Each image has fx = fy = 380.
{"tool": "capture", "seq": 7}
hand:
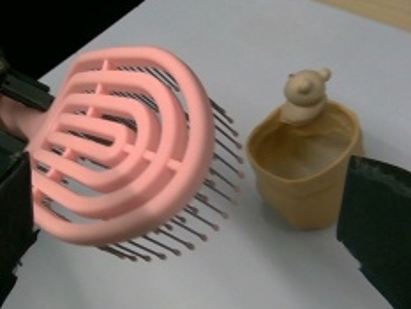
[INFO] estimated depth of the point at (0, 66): 20 centimetres
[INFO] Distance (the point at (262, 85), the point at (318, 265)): 20 centimetres
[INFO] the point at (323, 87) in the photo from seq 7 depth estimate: 28 centimetres
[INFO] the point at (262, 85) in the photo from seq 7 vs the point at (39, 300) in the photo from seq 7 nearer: The point at (39, 300) in the photo from seq 7
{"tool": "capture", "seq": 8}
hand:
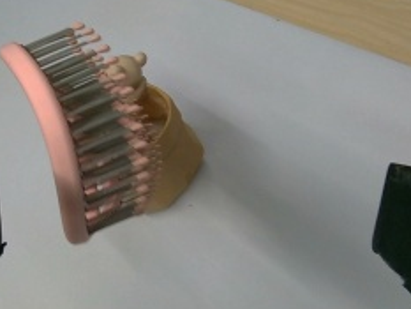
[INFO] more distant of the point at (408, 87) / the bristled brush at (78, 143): The point at (408, 87)
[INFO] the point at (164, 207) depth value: 30 centimetres
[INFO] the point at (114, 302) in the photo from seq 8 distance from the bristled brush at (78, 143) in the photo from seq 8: 20 centimetres
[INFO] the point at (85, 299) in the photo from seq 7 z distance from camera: 33 centimetres
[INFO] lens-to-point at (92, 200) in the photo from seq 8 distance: 12 centimetres
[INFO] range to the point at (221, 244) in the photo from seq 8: 28 centimetres
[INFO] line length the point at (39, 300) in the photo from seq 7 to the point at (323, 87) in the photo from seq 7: 31 centimetres
